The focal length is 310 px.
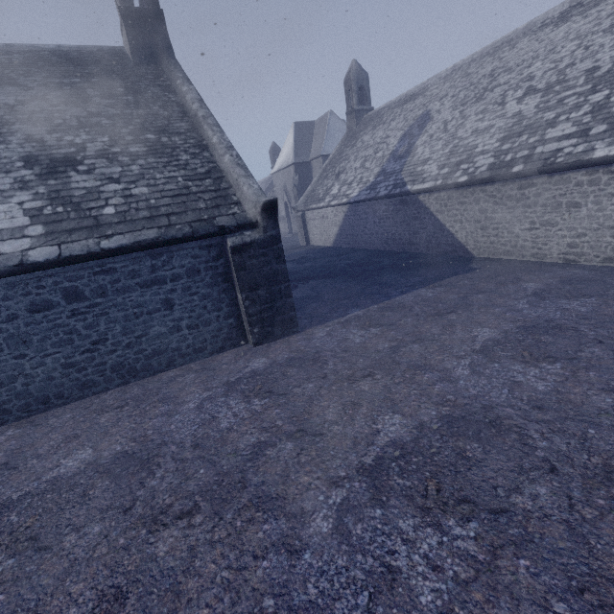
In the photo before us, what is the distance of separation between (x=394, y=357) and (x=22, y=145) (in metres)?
9.51

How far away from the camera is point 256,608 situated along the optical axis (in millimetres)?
2482

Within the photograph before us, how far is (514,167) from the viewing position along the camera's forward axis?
396 inches

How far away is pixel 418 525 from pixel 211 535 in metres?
2.06

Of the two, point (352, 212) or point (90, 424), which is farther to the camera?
point (352, 212)

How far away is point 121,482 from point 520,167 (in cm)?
1292

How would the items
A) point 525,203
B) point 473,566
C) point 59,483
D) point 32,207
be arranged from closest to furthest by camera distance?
point 473,566 → point 59,483 → point 32,207 → point 525,203

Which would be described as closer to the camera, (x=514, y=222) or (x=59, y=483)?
(x=59, y=483)

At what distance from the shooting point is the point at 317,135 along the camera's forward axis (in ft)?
111

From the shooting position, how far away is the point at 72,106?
26.7ft

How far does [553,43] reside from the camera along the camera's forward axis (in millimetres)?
12023

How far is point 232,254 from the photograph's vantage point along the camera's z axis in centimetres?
679

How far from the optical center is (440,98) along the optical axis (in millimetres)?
16562

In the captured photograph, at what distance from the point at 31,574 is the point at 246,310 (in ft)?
16.5

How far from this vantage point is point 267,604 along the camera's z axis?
2496 millimetres

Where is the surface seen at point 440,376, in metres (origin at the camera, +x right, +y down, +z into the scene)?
(2.20, 1.14, 5.04)

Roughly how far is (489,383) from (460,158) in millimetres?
11193

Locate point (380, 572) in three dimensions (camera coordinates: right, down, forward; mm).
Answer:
(616, 2226, 2576)

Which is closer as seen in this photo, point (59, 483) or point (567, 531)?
point (567, 531)

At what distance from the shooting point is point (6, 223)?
19.2 ft

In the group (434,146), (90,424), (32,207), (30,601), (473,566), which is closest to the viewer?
(473,566)

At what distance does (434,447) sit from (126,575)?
11.3 feet

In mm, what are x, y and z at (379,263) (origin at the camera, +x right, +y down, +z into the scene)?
(3329, -2006, 14109)
